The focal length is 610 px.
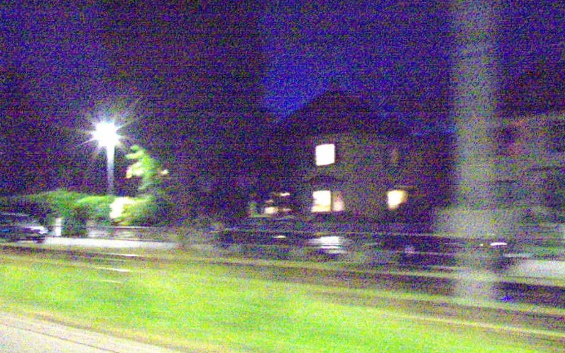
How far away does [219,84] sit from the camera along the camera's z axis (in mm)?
20031

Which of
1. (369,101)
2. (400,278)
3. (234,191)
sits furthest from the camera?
(369,101)

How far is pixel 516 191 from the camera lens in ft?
101

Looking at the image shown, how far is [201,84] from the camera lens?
776 inches

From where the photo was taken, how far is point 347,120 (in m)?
39.9

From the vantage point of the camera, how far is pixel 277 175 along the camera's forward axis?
3389 cm

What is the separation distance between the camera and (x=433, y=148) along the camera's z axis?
47.3 metres

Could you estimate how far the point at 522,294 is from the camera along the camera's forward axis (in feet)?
38.6

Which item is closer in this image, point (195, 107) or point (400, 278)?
point (400, 278)

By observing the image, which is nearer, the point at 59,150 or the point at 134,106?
the point at 134,106

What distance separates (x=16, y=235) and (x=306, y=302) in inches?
876

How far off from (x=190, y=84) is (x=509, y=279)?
440 inches

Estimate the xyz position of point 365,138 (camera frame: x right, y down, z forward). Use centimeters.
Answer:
(515, -228, 3788)

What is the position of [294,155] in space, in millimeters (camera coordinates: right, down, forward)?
(749, -1228, 37183)

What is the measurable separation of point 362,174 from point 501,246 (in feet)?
94.0

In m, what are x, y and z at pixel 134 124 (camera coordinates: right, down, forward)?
(-5.81, -1.97, 24.03)

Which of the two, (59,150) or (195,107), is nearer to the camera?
(195,107)

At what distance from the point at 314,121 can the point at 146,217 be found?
1347cm

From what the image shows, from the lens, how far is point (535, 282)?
13507mm

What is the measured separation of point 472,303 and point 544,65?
27105 mm

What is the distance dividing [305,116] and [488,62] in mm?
33434

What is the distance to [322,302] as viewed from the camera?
34.7ft

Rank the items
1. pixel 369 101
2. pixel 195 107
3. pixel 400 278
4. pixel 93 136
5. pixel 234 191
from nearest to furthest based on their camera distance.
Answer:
pixel 400 278, pixel 195 107, pixel 234 191, pixel 369 101, pixel 93 136
